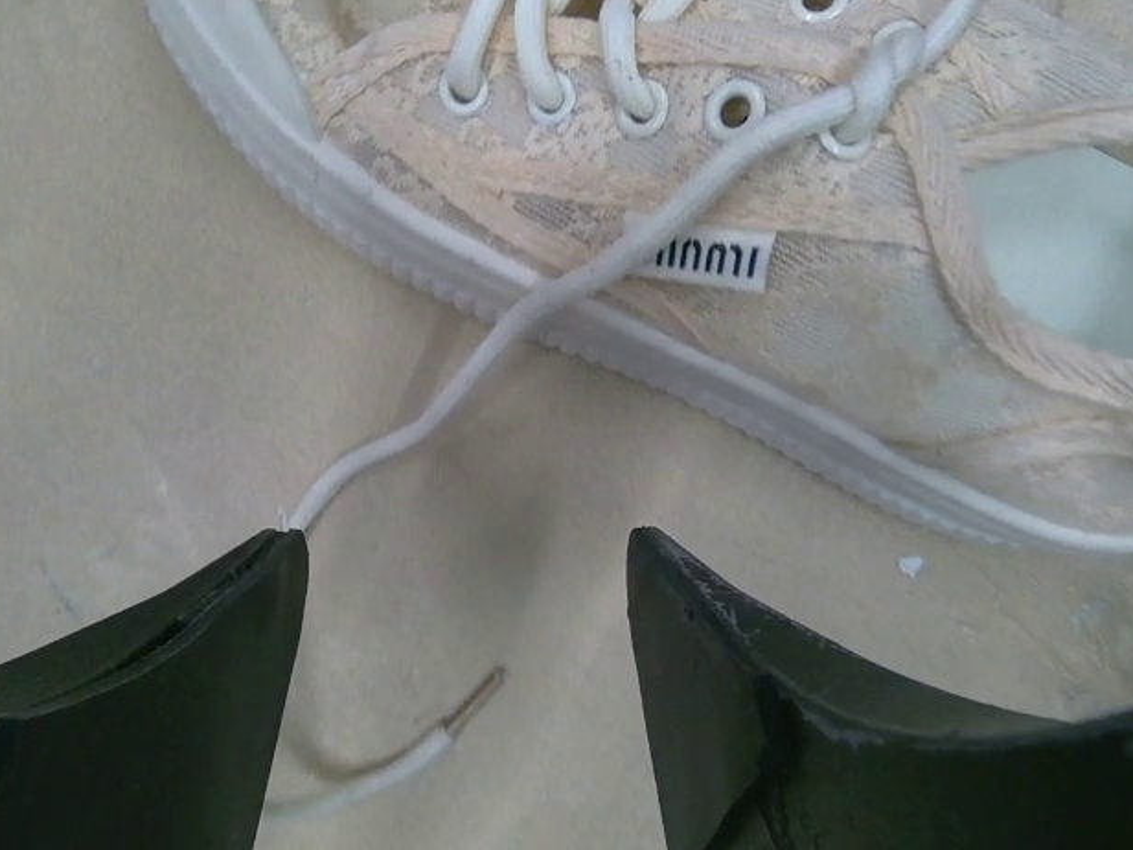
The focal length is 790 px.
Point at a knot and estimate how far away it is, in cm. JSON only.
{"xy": [896, 54], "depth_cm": 11.0}
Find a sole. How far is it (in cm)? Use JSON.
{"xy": [203, 11], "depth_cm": 13.8}
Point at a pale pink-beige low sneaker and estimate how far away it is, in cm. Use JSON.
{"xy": [815, 188], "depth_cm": 11.5}
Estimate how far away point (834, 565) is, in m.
0.190
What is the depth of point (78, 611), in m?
0.198
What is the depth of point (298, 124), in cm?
14.2
